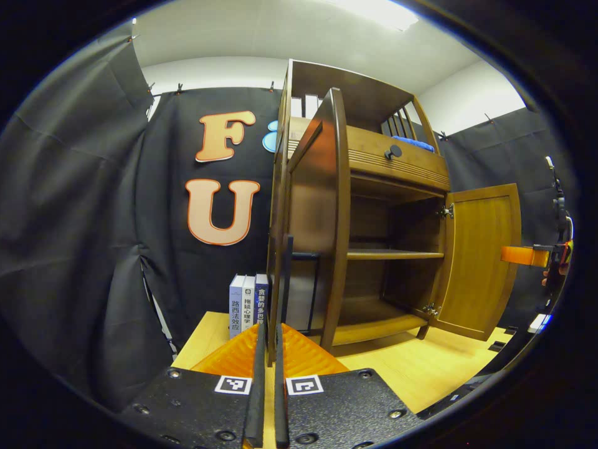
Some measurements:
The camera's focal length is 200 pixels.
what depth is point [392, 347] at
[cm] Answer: 50.2 cm
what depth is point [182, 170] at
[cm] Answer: 73.9 cm
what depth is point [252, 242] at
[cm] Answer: 78.1 cm
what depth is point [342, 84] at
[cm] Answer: 65.2 cm
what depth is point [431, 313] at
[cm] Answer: 51.8 cm
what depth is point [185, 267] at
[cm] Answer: 74.5 cm
